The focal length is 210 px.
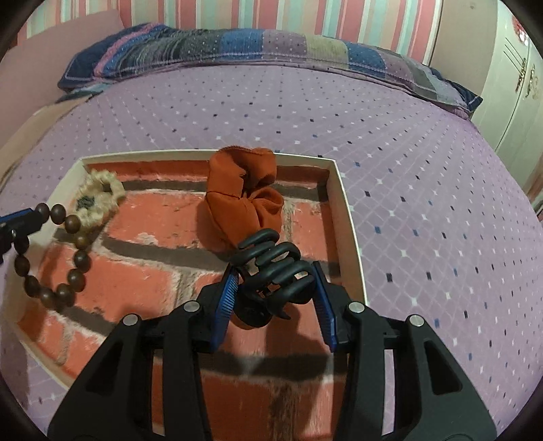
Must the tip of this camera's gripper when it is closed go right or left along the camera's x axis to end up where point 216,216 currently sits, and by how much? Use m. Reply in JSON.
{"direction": "left", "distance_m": 0.037}

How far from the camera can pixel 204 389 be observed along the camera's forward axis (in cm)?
9.7

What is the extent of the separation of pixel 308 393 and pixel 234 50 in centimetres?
88.4

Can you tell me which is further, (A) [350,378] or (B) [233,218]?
(B) [233,218]

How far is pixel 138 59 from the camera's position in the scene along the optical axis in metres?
0.567

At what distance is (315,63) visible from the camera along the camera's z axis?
60.5 cm

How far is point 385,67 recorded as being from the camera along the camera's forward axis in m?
0.597

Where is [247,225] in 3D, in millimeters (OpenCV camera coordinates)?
(-15, 6, 136)

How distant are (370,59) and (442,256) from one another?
31.85 inches

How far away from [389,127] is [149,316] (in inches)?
18.52

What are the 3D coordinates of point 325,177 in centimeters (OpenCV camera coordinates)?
(5.6, -4.0, 21.1)

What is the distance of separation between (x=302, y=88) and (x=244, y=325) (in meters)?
0.517

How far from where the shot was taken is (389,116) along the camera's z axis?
39.5 cm

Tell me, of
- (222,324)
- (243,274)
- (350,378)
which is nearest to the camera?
(350,378)

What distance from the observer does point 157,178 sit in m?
0.213

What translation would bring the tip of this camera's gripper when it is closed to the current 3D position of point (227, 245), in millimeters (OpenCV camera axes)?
(-37, -12, 39)

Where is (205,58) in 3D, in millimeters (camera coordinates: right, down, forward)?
(-242, -584, 592)

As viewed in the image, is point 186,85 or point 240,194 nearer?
point 240,194

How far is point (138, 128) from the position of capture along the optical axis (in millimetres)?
297

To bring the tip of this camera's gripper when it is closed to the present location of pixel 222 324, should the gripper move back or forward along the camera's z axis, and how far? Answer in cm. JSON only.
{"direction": "back", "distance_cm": 5.1}

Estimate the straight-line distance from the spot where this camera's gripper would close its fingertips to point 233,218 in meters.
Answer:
0.043

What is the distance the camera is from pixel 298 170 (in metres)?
0.209

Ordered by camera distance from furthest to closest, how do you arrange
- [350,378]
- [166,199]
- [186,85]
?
1. [186,85]
2. [166,199]
3. [350,378]

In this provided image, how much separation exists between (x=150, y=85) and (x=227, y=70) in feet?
0.832

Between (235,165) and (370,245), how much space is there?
138 mm

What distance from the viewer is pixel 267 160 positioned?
0.493 feet

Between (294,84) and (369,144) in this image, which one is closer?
(369,144)
